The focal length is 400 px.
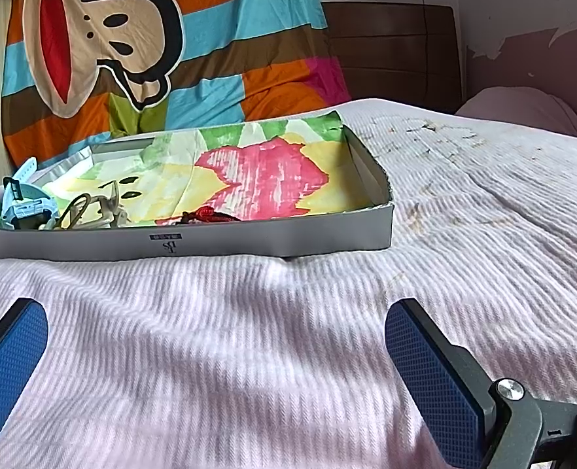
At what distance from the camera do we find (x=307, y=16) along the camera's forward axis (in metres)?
1.401

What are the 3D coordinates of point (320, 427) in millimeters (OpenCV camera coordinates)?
(16, 80, 154)

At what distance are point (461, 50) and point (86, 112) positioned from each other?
5.206ft

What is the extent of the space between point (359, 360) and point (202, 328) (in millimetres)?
88

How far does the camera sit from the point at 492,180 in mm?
324

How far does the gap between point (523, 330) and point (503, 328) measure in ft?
0.035

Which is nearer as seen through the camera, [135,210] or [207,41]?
[135,210]

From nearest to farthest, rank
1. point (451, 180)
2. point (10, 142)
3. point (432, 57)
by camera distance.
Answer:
1. point (451, 180)
2. point (10, 142)
3. point (432, 57)

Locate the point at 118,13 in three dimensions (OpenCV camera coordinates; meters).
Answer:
(-0.643, -0.864, 1.294)

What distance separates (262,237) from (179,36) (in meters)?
1.386

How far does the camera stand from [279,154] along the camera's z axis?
448mm

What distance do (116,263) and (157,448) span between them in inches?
6.09

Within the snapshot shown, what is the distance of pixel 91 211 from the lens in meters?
0.307

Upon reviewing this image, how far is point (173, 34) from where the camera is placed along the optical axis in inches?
53.65

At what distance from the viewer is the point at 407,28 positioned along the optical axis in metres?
1.510

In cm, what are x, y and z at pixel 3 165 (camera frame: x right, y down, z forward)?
(-104.2, -23.4, 119.5)

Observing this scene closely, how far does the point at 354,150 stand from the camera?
0.422 m

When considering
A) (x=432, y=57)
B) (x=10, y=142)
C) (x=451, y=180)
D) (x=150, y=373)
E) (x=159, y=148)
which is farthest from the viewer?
(x=432, y=57)

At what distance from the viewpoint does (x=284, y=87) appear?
51.58 inches

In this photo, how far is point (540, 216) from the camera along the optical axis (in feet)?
0.819

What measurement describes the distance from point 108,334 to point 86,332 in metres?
0.015

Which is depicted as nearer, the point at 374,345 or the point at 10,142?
the point at 374,345
